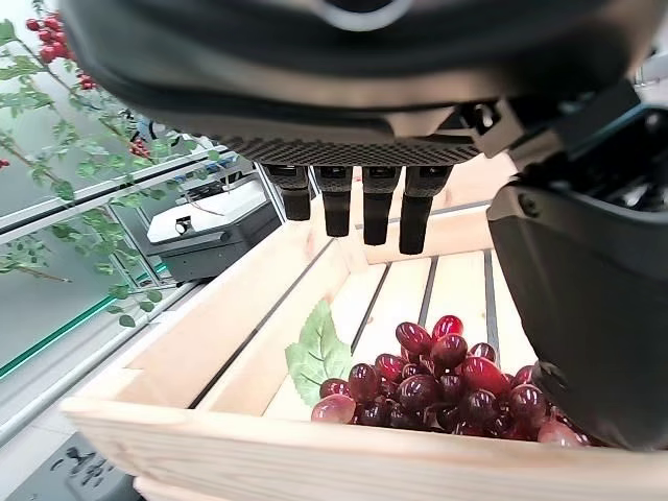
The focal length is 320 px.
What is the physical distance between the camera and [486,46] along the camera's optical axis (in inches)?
1.79

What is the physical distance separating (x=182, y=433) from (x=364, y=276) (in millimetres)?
317

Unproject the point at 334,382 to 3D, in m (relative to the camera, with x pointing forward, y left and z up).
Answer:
(0.215, 0.010, -0.082)

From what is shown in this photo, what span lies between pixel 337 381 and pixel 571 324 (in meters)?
0.174

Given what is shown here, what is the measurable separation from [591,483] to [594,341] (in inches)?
2.49

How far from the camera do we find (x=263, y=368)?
0.906 feet

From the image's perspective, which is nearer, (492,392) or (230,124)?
(230,124)

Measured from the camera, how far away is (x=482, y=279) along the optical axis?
0.346 meters

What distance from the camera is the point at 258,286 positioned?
0.963 ft

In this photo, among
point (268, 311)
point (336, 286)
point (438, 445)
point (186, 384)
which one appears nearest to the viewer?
point (438, 445)

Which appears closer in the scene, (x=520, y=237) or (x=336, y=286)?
(x=520, y=237)

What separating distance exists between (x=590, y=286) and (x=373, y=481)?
10.8 cm

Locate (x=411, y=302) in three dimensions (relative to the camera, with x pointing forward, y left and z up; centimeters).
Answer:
(35.4, -7.0, -4.6)

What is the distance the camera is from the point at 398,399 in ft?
0.650

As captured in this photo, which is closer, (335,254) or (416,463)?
(416,463)

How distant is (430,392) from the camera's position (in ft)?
0.624

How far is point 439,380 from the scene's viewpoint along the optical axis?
0.197 meters

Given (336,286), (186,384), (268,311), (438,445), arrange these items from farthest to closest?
(336,286), (268,311), (186,384), (438,445)

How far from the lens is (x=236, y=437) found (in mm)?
128

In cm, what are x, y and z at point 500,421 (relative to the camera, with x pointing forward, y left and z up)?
(16.6, -7.9, -8.4)

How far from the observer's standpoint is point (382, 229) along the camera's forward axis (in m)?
0.164

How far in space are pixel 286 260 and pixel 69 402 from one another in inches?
8.01

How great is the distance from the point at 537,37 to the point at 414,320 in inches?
11.80
